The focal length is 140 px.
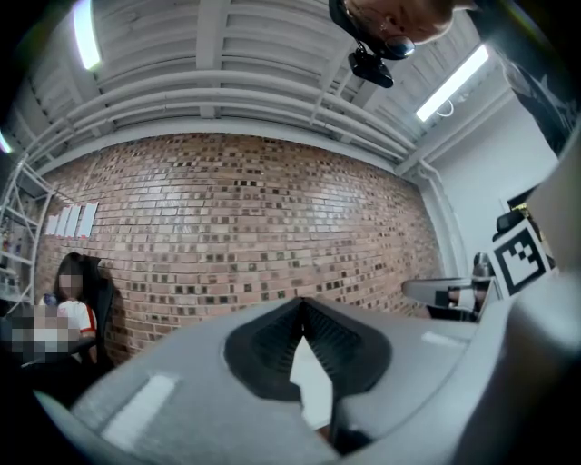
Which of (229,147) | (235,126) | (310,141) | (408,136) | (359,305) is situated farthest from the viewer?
(408,136)

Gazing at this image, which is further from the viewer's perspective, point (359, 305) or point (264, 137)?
point (264, 137)

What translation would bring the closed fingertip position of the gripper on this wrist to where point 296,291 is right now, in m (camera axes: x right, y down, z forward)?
(-0.003, 0.313, 0.658)

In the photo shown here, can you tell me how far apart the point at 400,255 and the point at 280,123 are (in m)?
2.040

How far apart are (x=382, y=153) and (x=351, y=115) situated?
3.227ft

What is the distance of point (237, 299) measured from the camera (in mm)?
652

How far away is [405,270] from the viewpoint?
1.142m

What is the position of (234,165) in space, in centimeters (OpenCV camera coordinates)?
(-45.1, -47.5, 90.5)

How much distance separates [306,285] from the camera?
2.616 ft

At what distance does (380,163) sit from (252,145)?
1.741 meters

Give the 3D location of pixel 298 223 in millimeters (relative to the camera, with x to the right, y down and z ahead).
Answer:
(18, -39, 918)

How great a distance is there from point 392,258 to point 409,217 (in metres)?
0.816

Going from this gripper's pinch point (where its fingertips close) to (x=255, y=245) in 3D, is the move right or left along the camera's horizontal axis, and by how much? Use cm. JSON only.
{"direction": "left", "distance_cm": 24.4}

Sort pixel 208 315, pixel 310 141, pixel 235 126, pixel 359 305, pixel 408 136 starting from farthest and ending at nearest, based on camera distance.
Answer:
pixel 408 136 → pixel 310 141 → pixel 235 126 → pixel 359 305 → pixel 208 315

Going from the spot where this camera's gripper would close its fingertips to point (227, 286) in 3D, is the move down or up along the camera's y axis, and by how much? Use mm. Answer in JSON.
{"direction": "down", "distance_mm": 254}

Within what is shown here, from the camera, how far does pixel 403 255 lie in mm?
1197

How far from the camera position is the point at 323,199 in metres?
1.062

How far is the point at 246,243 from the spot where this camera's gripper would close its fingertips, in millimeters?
720

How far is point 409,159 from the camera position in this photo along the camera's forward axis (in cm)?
149.6

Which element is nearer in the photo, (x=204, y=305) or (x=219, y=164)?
(x=204, y=305)

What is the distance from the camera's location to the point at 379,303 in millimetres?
917

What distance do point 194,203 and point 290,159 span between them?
828 millimetres

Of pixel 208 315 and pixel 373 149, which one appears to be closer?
pixel 208 315

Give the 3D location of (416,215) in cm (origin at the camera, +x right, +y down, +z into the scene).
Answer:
(174.5, -20.2, 158.4)

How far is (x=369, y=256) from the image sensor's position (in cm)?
103.3

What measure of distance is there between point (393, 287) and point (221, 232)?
1.437 m

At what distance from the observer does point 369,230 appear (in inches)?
44.27
